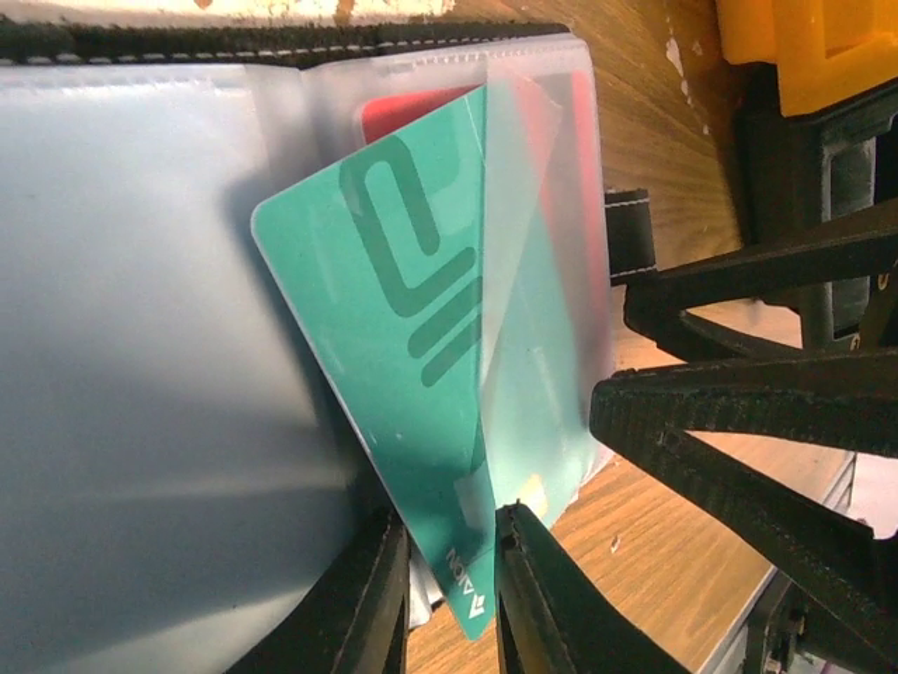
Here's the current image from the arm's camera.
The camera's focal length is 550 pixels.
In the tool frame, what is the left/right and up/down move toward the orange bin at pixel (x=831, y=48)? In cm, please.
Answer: Right 10.8 cm / up 8.1 cm
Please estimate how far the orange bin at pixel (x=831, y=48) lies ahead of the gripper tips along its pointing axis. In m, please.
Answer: 0.105 m
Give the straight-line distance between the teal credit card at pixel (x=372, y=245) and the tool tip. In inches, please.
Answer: 2.1 in
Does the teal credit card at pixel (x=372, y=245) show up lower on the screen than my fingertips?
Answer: No
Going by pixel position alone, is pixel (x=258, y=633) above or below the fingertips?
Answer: Below
